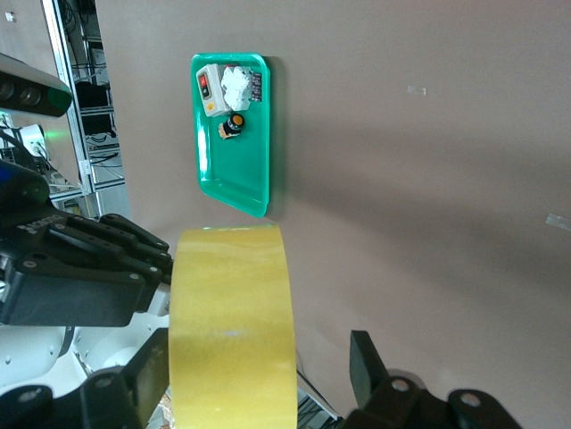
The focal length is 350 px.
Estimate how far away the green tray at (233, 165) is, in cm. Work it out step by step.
Actual size ~ 33.6 cm
Edges: (230, 53), (230, 205)
Size in pixels = 205 - 53 = 152 px
Depth = focal length * actual size / size in pixels = 350 * 33.6 / 152 = 77.4 cm
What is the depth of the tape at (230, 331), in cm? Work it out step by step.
Actual size ~ 4.8 cm
Edges: (169, 332), (292, 326)
Size in pixels = sqrt((292 - 169)**2 + (332 - 326)**2) = 123 px
Depth = focal length * actual size / size in pixels = 350 * 4.8 / 123 = 13.7 cm
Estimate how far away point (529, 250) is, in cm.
43.7
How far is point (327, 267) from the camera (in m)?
0.705
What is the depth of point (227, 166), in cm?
85.1
